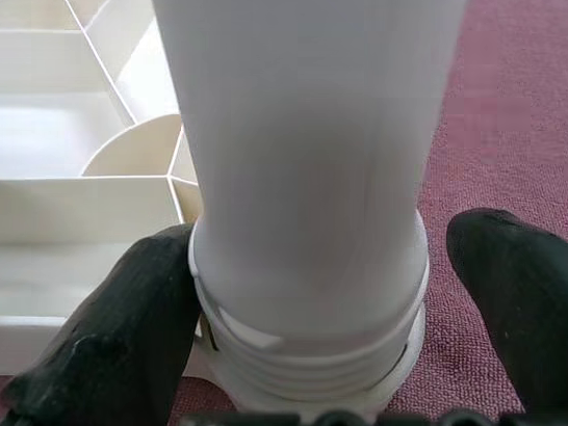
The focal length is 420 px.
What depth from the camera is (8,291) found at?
0.15 m

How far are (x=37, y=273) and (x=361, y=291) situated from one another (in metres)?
0.13

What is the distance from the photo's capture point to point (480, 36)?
27.2 cm

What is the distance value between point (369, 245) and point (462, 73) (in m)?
0.22

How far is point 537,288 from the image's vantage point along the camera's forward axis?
0.07m

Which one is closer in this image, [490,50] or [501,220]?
[501,220]

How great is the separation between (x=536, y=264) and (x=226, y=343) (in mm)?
56

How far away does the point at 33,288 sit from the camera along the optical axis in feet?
0.48

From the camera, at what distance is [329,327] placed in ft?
0.22

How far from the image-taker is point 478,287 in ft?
0.28

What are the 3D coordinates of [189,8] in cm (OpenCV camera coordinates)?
(-1.1, -2.5, 5.1)

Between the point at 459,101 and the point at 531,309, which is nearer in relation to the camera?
the point at 531,309

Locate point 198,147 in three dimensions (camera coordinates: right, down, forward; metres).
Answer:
(-0.012, -0.010, 0.061)

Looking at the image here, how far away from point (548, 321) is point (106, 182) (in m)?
0.12

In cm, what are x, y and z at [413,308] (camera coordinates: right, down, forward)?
(2.3, 1.7, 7.4)

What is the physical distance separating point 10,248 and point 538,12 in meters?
0.35

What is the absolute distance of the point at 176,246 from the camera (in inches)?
3.14

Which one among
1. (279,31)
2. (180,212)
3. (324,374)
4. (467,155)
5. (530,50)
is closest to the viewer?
(279,31)

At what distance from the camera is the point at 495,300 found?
0.08m

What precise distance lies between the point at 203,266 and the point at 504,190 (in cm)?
14.2

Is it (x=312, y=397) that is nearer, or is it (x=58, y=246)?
(x=312, y=397)

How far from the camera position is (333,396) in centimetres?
7.7

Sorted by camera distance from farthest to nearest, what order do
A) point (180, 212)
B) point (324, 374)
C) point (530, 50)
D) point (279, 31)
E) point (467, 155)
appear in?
point (530, 50) > point (467, 155) > point (180, 212) > point (324, 374) > point (279, 31)
